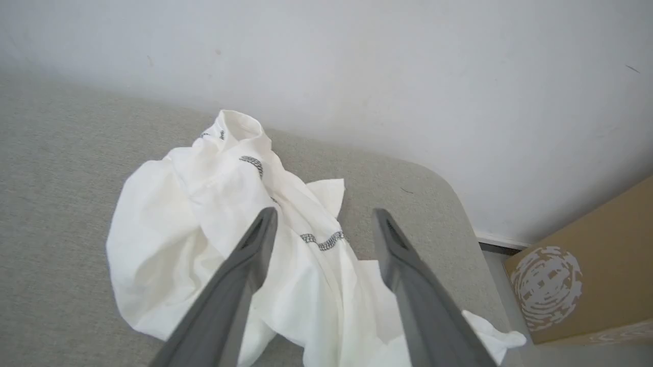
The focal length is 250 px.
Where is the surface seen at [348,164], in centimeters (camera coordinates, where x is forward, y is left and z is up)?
(37.8, -3.8, 2.8)

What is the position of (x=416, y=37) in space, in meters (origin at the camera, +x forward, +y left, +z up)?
(0.376, -0.141, 0.220)

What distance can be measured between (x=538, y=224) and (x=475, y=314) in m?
0.630

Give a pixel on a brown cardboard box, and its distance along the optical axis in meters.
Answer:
(586, 275), 0.566 meters

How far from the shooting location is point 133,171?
0.855 ft

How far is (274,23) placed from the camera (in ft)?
1.242

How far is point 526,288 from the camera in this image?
2.282ft

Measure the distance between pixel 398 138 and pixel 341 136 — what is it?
118 mm

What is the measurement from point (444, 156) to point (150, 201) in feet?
1.758

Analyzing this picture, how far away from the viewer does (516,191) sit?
0.610m

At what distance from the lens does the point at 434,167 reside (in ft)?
1.872

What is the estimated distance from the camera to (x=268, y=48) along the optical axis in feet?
1.335

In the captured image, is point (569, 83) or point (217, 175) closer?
point (217, 175)

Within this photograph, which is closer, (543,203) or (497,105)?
(497,105)

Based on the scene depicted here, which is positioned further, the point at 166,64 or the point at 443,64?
the point at 166,64

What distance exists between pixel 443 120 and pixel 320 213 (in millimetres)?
375

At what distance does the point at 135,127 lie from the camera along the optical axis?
1.019 feet

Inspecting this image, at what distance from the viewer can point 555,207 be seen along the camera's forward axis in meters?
0.643
